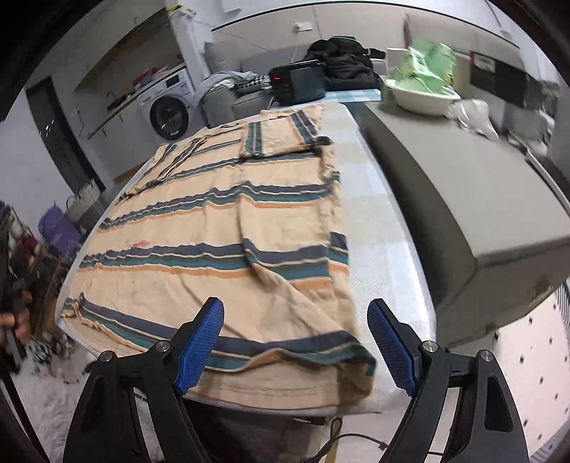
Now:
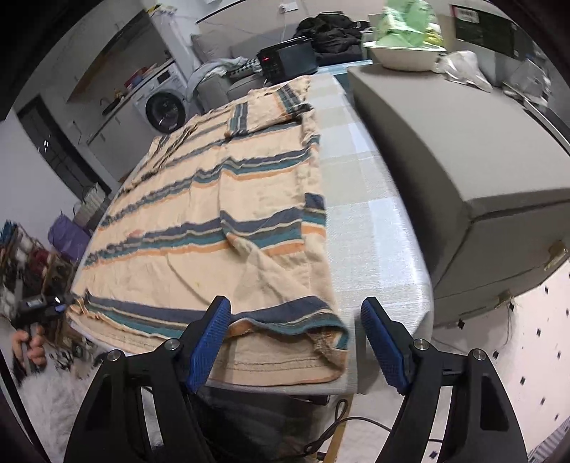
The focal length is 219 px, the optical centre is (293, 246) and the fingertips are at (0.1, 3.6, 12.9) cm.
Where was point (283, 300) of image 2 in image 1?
[313, 333]
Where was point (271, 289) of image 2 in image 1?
[302, 322]
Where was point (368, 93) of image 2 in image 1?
[385, 134]
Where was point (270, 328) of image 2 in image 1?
[302, 358]
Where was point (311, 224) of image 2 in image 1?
[337, 263]
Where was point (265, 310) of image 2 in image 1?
[295, 341]
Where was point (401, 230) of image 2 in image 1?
[414, 274]
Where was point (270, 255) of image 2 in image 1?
[298, 289]
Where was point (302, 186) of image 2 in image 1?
[326, 223]
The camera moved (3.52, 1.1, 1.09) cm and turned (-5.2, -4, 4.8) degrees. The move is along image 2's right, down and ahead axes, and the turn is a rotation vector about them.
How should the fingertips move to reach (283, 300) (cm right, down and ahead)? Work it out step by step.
In image 1: (313, 333)
Lens distortion: small
With the camera's turn undone = (313, 333) rotated by (5.2, 4, -4.8) degrees = (334, 309)
Parallax in x = 334 − 283 = 51 px
Pixels from centre = 334 − 293 = 41 px
Depth = (focal length × move right − pixels from centre × move ahead) / parallax = (219 × 3.52 − 41 × 1.09) / 51 = (770.88 − 44.69) / 51 = 726.19 / 51 = 14.2 cm
Right of the camera = (x − centre x) × depth / focal length = (283 − 293) × 14.2 / 219 = -0.6 cm
Down from the camera = (y − centre y) × depth / focal length = (300 − 246) × 14.2 / 219 = 3.5 cm
From the fingertips = (right, down, depth) − fingertips = (-0.6, 3.5, 14.2) − (0.1, 3.6, 12.9) = (-0.7, -0.1, 1.3) cm
Between the fingers? maybe
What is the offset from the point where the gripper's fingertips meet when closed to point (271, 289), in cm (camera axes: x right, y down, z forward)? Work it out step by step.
In image 1: (302, 322)
Lens distortion: small
With the camera's turn undone = (302, 322) rotated by (5.2, 4, -4.8) degrees = (322, 299)
Parallax in x = 322 − 271 = 51 px
Pixels from centre = 322 − 293 = 29 px
Depth = (focal length × move right − pixels from centre × move ahead) / parallax = (219 × 3.52 − 29 × 1.09) / 51 = (770.88 − 31.61) / 51 = 739.27 / 51 = 14.5 cm
Right of the camera = (x − centre x) × depth / focal length = (271 − 293) × 14.5 / 219 = -1.5 cm
Down from the camera = (y − centre y) × depth / focal length = (289 − 246) × 14.5 / 219 = 2.8 cm
From the fingertips = (right, down, depth) − fingertips = (-1.5, 2.8, 14.5) − (0.1, 3.6, 12.9) = (-1.6, -0.8, 1.6) cm
Between the fingers? no
